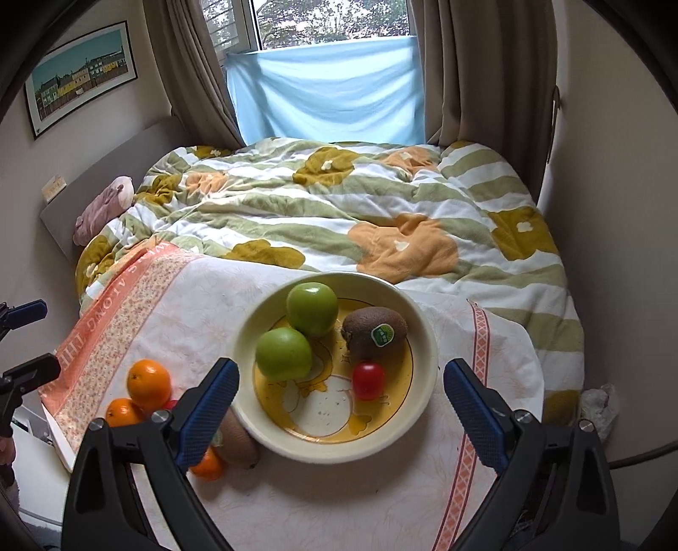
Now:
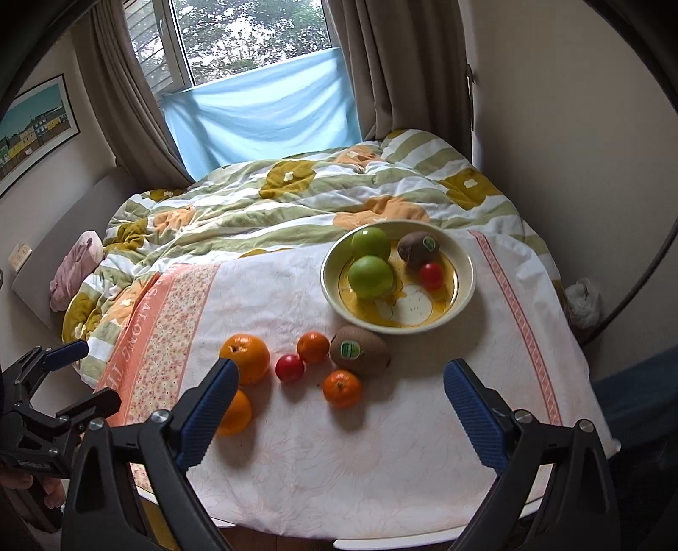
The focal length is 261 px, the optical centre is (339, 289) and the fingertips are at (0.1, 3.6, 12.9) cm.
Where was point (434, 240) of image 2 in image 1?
[396, 331]
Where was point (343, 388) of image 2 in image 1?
[198, 466]
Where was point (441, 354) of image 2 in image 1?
[320, 486]
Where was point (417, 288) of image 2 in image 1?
[345, 387]
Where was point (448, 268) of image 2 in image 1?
[404, 373]
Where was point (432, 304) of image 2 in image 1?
[350, 418]
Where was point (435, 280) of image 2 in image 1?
[369, 389]
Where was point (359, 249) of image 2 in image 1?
[289, 311]
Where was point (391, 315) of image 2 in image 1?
[293, 409]
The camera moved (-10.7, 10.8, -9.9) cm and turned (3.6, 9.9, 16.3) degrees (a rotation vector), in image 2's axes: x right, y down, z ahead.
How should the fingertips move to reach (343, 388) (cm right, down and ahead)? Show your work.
In image 1: (198, 466)
Lens distortion: too large to triangulate
Depth by eye ≈ 23.6 cm
Right of the camera ≈ 0.4 cm
Down from the camera ≈ 9.5 cm
From the fingertips = (right, down, depth) − fingertips = (0.4, 9.5, 23.6) − (0.1, 3.6, 12.9) = (0.3, 5.9, 10.7) cm
If I closed now, would that point be between the fingertips? no
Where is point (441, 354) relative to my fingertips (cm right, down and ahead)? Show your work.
In image 1: (320, 486)
Lens distortion: too large to triangulate
Depth by eye ≈ 26.9 cm
Right of the camera ≈ 11.4 cm
Down from the camera ≈ 7.3 cm
From the fingertips = (right, down, depth) − fingertips = (11.4, 7.3, 26.9) − (0.1, 3.6, 12.9) = (11.3, 3.7, 14.0) cm
If I closed now, would that point be between the fingertips? no
